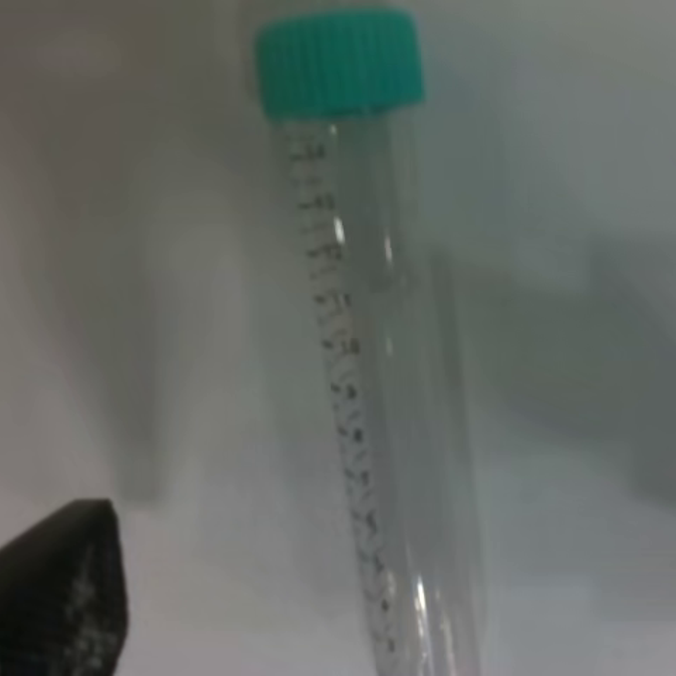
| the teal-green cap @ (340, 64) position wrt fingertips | Left by 2 cm / up by 6 cm / forward by 2 cm |
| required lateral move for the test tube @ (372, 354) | Left |
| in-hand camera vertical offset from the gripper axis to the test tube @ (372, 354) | Up by 2 cm |
